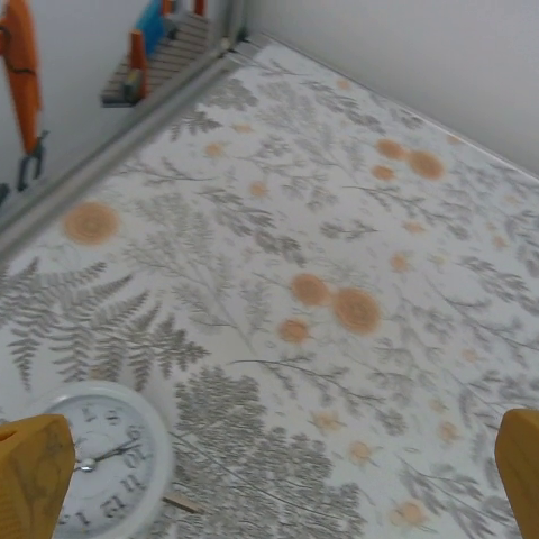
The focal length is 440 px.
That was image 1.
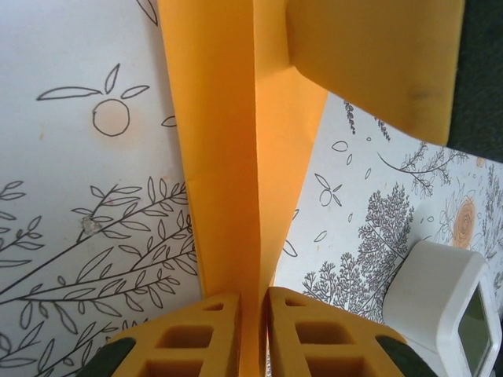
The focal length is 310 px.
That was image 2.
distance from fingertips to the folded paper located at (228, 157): 0.045 m
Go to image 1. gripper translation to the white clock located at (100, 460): left: 0.096 m, down: 0.120 m and forward: 0.096 m
